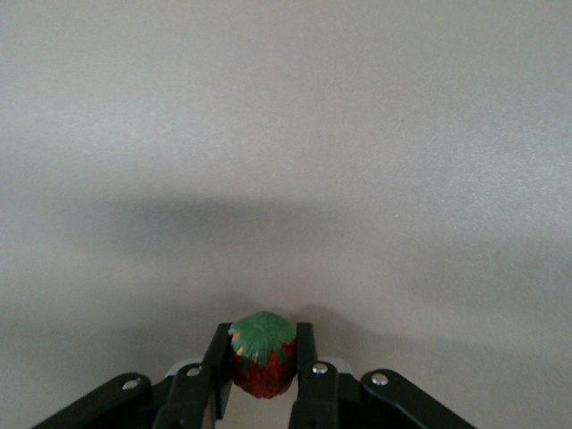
what depth is pixel (226, 372) at
A rough figure will do. Spell it out.
Answer:
fourteen centimetres
What's the distance between pixel (432, 63) and pixel (226, 372)? A rough figure will do. Spell it out.
Answer:
sixteen centimetres
I need the actual distance from pixel (120, 182) to pixel (78, 265), not the on-screen one. A rough figure will do. Spell it out.
Answer:
six centimetres
From this vantage point, how far off is pixel (120, 182)? A rough figure will do. Spell it out.
Answer:
nineteen centimetres
So how far away from us is pixel (432, 63) in this picture? A rough figure will do. Spell it out.
Answer:
sixteen centimetres
At what distance from the camera does pixel (445, 129) appear? A rough figure will do. Spell it out.
Answer:
sixteen centimetres
